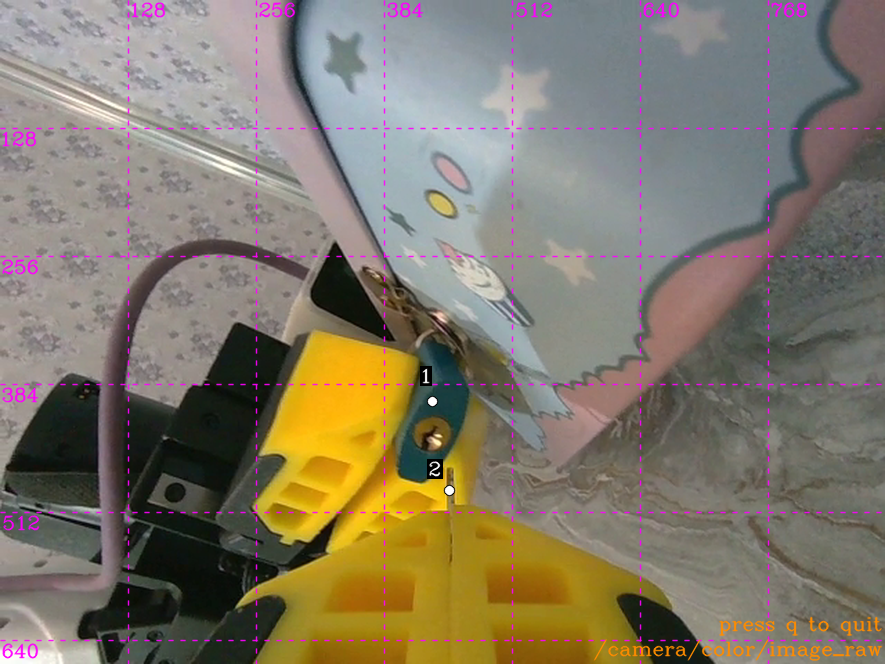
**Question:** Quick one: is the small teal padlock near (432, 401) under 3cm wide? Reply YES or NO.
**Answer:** YES

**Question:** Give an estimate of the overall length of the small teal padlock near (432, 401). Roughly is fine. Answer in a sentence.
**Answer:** The object referred to as the small teal padlock near (432, 401) is roughly 3cm long.

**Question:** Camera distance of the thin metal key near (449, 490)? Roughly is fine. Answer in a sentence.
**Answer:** From where the picture was taken, the thin metal key near (449, 490) is about 12cm away.

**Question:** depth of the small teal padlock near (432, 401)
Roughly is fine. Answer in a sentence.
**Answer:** The small teal padlock near (432, 401) appears at a camera distance of 12cm.

